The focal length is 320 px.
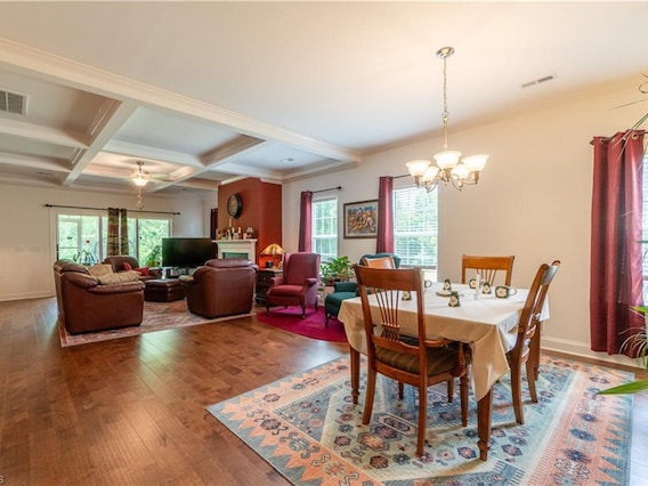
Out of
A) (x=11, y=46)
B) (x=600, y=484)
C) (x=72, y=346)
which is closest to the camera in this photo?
(x=600, y=484)

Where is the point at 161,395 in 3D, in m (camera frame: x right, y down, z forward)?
(-1.29, 1.20, 2.50)

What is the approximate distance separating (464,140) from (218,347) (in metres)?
3.97

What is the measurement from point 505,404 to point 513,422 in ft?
0.85

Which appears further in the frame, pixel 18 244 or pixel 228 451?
pixel 18 244

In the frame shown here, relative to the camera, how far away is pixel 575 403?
7.76 ft

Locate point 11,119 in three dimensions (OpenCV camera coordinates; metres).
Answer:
(-3.66, -1.45, 3.69)

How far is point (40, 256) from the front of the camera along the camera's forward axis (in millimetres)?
7200

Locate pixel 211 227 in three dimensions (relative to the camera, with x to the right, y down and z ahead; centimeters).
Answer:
(-341, -47, 957)

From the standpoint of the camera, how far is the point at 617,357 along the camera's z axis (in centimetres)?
310

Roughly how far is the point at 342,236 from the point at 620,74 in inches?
154

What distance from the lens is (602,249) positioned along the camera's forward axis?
310cm

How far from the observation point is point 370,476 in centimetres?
165

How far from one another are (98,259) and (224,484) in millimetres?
8251

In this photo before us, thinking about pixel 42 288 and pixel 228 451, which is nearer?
pixel 228 451

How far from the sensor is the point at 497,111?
12.1ft

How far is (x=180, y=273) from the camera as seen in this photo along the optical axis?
26.5ft

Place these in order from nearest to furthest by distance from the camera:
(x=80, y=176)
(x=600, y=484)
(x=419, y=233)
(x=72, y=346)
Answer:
(x=600, y=484) < (x=72, y=346) < (x=419, y=233) < (x=80, y=176)

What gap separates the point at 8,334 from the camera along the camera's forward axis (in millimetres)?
4138

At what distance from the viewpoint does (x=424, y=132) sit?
14.3 ft

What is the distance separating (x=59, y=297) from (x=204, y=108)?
3587mm

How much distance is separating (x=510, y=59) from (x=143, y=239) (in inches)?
356

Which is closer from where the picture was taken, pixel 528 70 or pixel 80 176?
pixel 528 70
